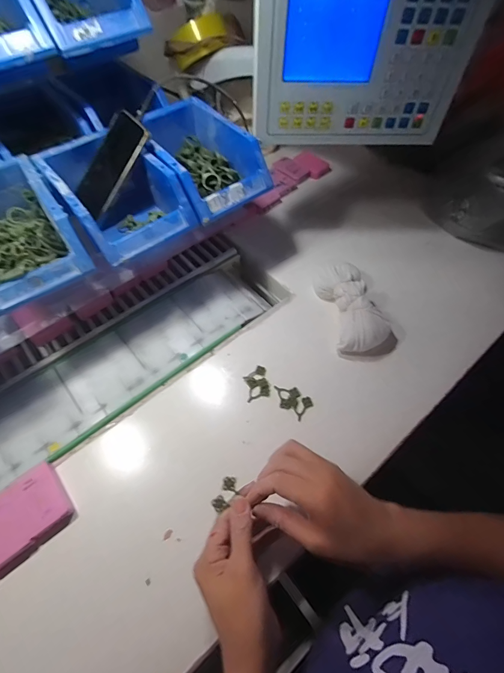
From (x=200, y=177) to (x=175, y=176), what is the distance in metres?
0.073

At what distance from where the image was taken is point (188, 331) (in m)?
0.496

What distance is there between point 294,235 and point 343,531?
0.468m

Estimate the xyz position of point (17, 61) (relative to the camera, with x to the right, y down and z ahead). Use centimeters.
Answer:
(-25.6, -30.1, 36.9)

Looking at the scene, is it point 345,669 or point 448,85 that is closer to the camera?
point 345,669

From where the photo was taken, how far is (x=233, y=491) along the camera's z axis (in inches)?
12.83

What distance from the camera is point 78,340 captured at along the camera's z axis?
49.6cm

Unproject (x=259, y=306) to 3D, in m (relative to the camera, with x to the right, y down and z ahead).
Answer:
(0.012, -0.047, 0.531)

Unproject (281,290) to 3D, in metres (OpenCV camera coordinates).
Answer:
(0.048, -0.076, 0.559)

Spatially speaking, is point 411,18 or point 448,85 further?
point 448,85

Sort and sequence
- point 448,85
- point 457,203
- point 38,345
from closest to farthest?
point 448,85 → point 38,345 → point 457,203

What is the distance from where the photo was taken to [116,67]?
0.523 meters

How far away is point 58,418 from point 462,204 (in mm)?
676

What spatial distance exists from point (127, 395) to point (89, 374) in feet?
0.207

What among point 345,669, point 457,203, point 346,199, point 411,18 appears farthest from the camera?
point 346,199

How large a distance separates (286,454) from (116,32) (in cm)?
53.7

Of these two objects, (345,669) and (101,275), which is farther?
(101,275)

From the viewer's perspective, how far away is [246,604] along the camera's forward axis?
0.268 meters

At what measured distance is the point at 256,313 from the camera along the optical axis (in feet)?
1.719

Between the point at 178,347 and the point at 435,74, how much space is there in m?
0.468

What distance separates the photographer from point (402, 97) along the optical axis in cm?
42.0

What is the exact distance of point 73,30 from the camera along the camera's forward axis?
1.284 ft

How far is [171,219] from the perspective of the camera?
41.5cm
